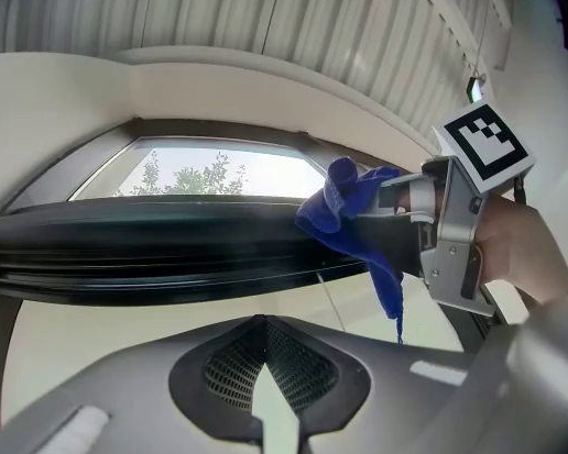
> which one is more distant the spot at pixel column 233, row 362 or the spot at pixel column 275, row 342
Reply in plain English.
The farther one is the spot at pixel column 275, row 342.
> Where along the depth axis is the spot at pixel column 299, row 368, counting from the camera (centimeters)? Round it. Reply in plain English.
It's about 7 centimeters away.
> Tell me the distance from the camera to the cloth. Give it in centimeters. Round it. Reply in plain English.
Its depth is about 15 centimeters.
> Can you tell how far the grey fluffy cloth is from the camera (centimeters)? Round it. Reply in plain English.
I don't see any grey fluffy cloth in this image.
